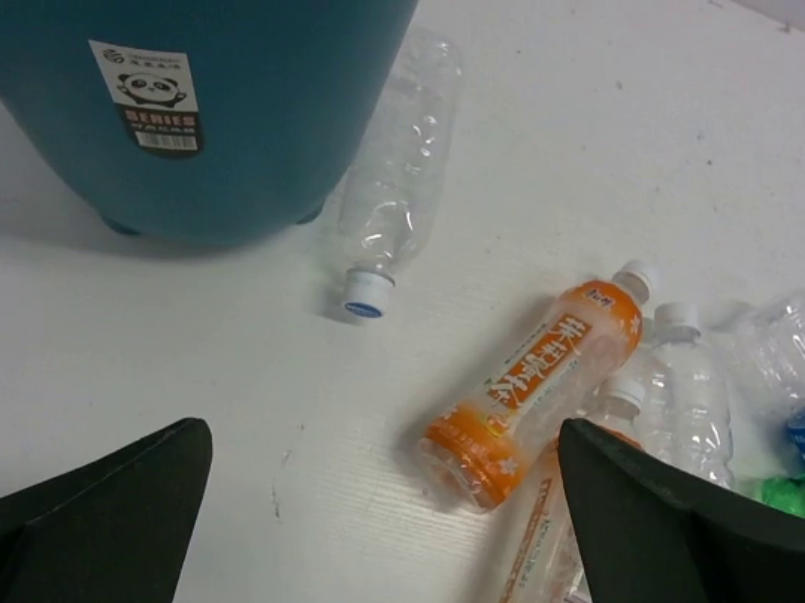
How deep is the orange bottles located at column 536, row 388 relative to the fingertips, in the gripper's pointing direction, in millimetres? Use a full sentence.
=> The gripper's remaining advance to be level with the orange bottles located at column 536, row 388 is 135 millimetres.
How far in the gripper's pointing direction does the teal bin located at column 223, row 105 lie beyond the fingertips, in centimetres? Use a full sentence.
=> The forward distance from the fingertips along the gripper's pointing direction to the teal bin located at column 223, row 105 is 13.9 centimetres.
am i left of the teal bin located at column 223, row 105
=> no
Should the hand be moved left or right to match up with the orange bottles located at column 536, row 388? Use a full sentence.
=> With respect to the fingers, the orange bottles located at column 536, row 388 is located on the right.
